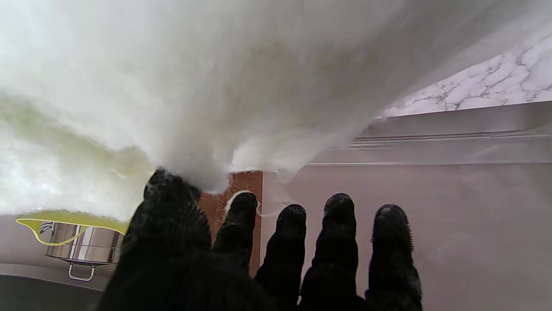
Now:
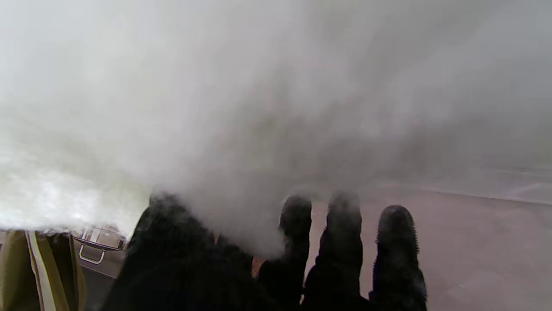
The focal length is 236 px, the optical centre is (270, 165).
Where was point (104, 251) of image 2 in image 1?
[94, 267]
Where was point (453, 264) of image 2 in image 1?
[429, 230]
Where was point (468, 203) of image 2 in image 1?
[436, 171]
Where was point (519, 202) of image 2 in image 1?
[481, 165]
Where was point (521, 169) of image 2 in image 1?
[479, 134]
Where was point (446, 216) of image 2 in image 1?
[418, 186]
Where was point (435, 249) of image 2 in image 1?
[411, 219]
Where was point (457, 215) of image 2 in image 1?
[427, 184]
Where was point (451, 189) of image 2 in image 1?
[419, 161]
